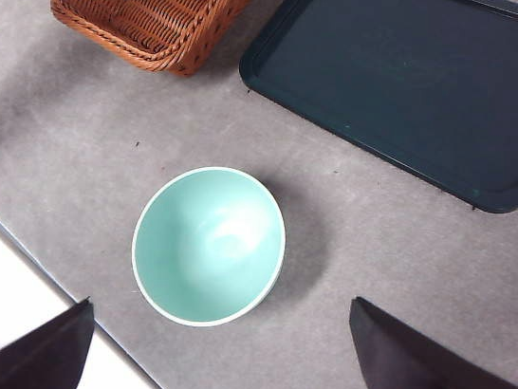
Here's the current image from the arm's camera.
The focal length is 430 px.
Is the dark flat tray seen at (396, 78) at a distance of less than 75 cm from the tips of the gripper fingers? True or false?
True.

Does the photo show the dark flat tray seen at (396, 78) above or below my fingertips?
Above.

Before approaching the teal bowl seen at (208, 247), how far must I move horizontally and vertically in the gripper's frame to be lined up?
Left 1.2 cm and down 8.8 cm.

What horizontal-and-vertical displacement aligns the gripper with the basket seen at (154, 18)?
Left 7.3 cm and up 9.8 cm.

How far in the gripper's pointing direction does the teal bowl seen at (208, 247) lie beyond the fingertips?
22.2 cm.

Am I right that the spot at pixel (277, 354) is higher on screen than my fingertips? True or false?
False.

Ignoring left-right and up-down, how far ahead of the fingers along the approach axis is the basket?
40.3 cm.

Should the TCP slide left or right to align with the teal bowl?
Left.

